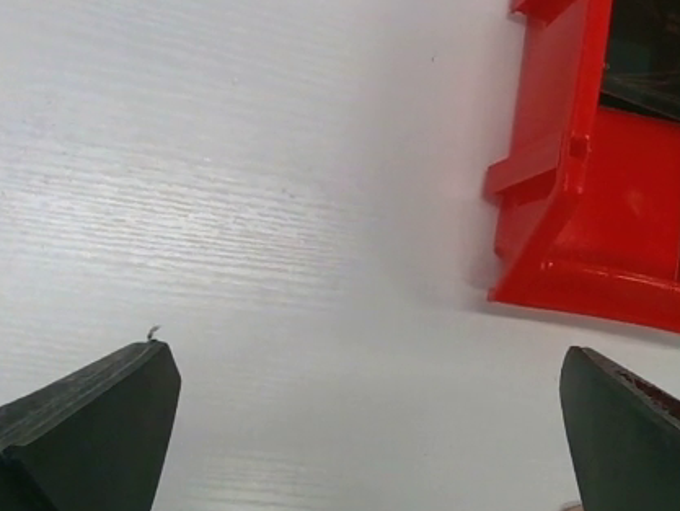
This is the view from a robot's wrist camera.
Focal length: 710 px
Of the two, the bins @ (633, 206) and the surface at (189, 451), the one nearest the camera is the surface at (189, 451).
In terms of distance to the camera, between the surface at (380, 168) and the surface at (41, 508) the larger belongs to the surface at (380, 168).
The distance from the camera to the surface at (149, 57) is 30 cm.
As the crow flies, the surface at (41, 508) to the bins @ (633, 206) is 31 cm.
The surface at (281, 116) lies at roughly 31 cm from the camera.
